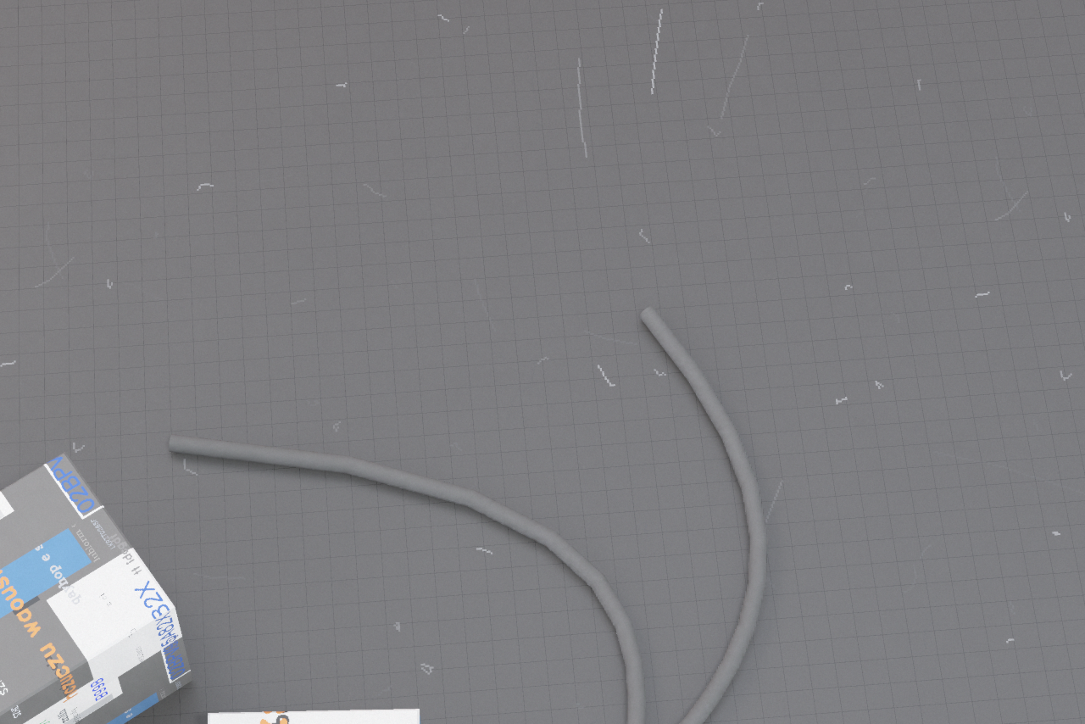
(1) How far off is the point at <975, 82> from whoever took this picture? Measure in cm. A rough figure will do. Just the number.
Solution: 112
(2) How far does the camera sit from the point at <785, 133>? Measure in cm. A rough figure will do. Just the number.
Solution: 111
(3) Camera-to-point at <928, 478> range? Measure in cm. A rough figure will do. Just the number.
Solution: 104
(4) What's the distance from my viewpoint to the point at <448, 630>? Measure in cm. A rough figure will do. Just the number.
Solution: 101
